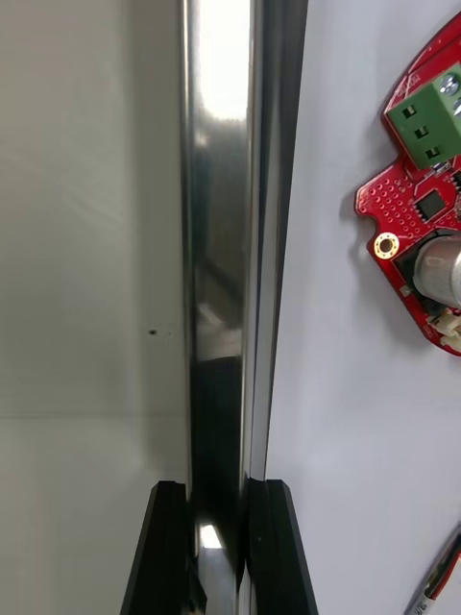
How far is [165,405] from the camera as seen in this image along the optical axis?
0.11 metres

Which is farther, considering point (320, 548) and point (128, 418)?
point (320, 548)

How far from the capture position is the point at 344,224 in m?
0.10

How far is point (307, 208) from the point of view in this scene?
0.10 metres

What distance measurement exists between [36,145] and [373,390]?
4.51 inches

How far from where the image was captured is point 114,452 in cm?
11.3

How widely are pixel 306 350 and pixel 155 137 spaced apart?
0.228 feet

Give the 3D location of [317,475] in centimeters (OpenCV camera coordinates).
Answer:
(3.2, 5.7, 12.8)

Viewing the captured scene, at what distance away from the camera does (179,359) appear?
10.6 centimetres

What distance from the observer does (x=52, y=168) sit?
0.09 metres

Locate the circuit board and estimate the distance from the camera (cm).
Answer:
[423, 222], 9.9 cm

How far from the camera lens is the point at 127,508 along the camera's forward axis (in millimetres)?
121

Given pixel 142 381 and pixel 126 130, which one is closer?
pixel 126 130

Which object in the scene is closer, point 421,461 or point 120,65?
point 120,65

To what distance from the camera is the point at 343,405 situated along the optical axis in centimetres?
11.9

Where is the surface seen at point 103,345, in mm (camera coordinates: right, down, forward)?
(-32, 10, 102)

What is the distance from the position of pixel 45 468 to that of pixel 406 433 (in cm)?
11.6

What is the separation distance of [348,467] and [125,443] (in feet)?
0.24
